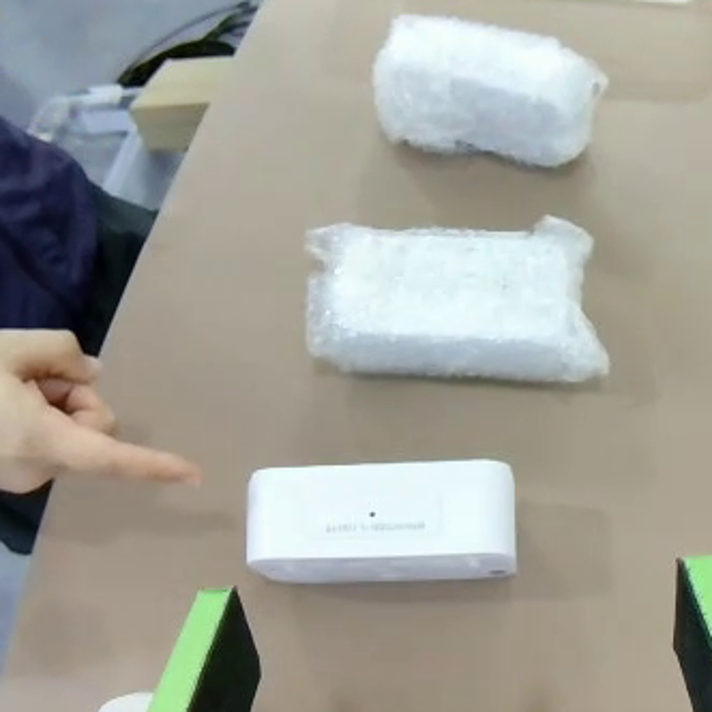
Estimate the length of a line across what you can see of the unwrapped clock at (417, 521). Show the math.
Physical span ≈ 13.4 cm
Opposite edges: (244, 528), (516, 518)
Span in the image = √((516 − 244)² + (528 − 518)²) = 272 px
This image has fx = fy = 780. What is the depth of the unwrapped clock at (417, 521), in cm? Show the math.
Depth = focal length × physical span / span in the image = 780 × 13.4 / 272 = 38.4 cm
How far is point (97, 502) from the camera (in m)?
0.46
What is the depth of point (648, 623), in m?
0.40
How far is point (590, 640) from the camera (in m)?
0.40
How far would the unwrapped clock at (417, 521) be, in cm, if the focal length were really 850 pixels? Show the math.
Depth = focal length × physical span / span in the image = 850 × 13.4 / 272 = 41.9 cm
